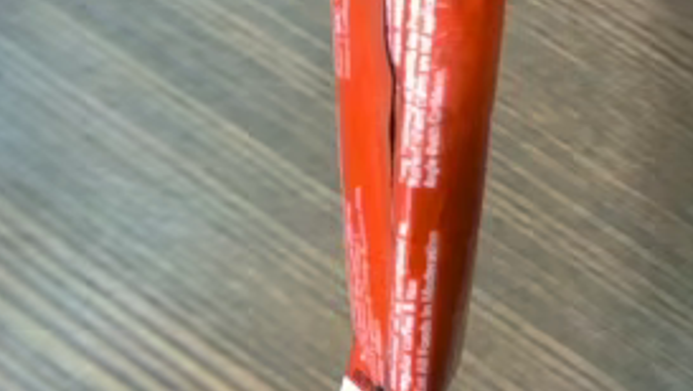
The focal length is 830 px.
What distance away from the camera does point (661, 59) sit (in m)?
0.144

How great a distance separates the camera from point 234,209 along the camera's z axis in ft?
0.587

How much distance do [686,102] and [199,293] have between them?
4.31 inches

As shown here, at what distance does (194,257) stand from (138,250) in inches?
0.55

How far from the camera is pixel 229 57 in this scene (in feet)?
0.563

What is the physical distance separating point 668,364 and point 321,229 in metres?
0.073

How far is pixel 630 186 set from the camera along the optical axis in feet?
0.493

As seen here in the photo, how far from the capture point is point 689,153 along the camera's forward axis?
146mm

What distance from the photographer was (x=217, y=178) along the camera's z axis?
0.179 metres

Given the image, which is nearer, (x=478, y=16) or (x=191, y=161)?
(x=478, y=16)

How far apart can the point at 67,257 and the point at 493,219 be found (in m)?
0.100

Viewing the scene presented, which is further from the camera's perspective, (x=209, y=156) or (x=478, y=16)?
(x=209, y=156)

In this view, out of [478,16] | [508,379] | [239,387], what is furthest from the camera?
[239,387]

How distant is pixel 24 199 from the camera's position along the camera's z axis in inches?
7.75

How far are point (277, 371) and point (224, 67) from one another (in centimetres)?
6.7

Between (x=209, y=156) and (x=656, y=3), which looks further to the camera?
(x=209, y=156)

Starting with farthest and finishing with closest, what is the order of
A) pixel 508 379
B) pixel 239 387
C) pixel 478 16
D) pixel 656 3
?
pixel 239 387
pixel 508 379
pixel 656 3
pixel 478 16

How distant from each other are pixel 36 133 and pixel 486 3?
0.469 ft

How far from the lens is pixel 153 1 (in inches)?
6.88

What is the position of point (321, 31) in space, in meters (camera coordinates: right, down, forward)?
(-0.005, -0.033, 0.164)

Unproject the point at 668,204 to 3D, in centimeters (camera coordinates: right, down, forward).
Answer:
(6.0, 0.2, 14.9)

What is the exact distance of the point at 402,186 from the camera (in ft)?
0.261

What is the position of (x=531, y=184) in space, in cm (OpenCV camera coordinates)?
(3.6, -0.2, 15.7)
